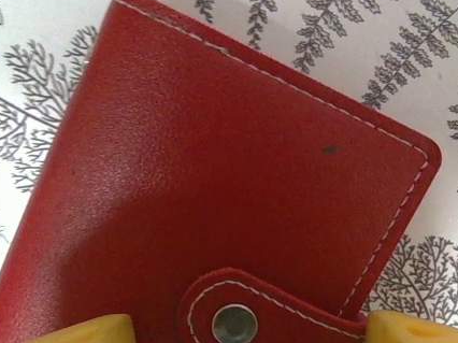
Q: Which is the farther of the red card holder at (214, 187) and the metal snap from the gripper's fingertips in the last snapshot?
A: The red card holder
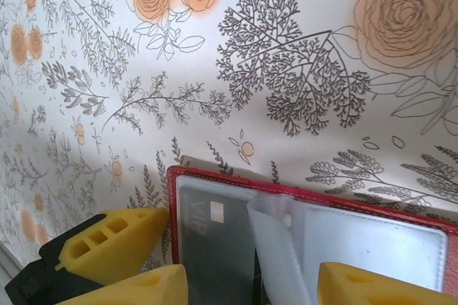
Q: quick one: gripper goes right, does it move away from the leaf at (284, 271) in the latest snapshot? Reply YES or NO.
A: NO
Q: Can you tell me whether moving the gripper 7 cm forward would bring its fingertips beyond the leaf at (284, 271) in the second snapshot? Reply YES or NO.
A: YES
